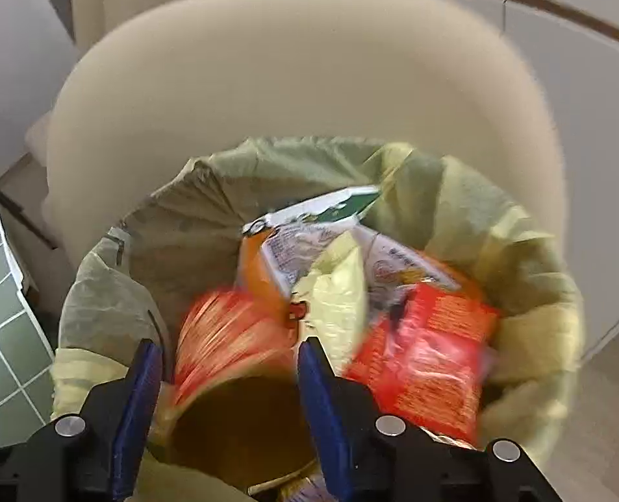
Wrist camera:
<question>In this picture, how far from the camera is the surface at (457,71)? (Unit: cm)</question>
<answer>18.5</answer>
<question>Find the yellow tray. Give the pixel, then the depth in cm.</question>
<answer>Not in this picture</answer>
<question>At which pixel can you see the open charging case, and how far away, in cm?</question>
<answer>Not found</answer>
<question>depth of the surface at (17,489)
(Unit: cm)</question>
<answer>5.1</answer>
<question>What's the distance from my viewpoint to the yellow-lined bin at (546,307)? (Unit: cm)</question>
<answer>13.9</answer>
